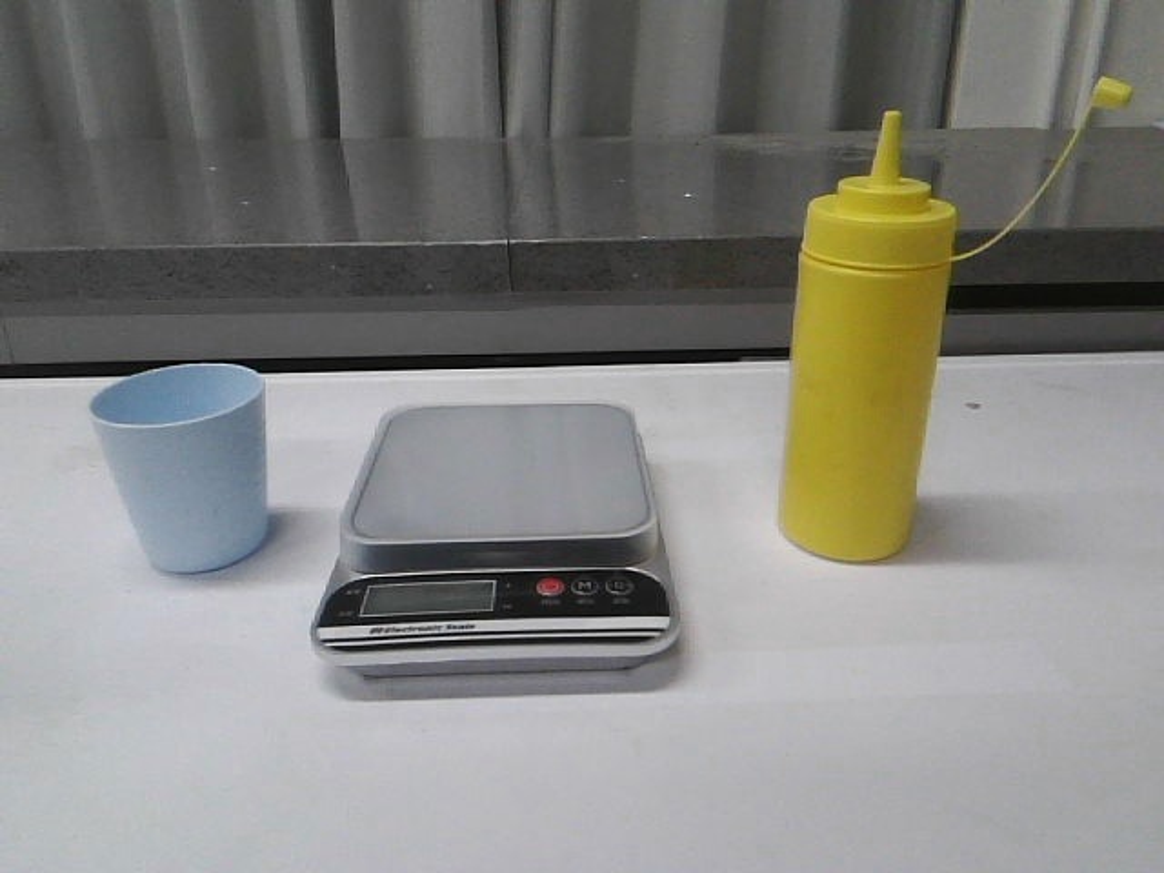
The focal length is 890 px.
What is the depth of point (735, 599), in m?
0.402
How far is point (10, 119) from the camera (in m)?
1.212
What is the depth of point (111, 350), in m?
0.667
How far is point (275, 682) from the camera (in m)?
0.357
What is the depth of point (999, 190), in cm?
123.2
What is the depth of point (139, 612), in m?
0.399
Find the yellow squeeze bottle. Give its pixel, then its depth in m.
(877, 255), 0.369 m
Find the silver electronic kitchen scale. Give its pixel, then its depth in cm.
(442, 571), 38.5 cm
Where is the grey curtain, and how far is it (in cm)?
(68, 66), 124.2 cm
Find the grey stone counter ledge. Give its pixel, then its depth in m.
(381, 213), 1.243 m
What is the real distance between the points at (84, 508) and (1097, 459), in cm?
57.3
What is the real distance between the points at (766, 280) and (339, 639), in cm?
41.3
